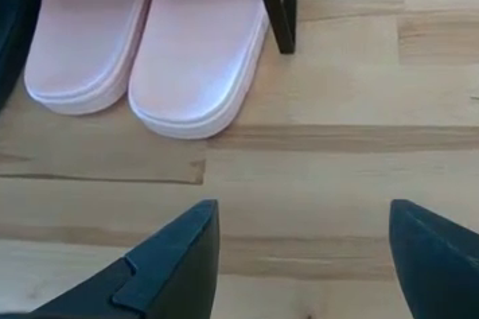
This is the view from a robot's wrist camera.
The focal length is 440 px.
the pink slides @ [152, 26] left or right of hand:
Left
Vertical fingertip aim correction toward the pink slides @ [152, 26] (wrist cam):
Up
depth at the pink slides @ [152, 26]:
308 millimetres
